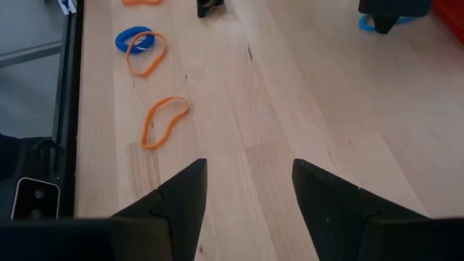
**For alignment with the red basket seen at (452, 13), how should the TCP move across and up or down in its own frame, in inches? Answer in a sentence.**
It's 10.2 in to the right and 3.4 in up in the gripper's frame.

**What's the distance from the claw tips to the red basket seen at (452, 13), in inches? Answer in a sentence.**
The straight-line distance between the gripper tips and the red basket seen at (452, 13) is 13.9 in.

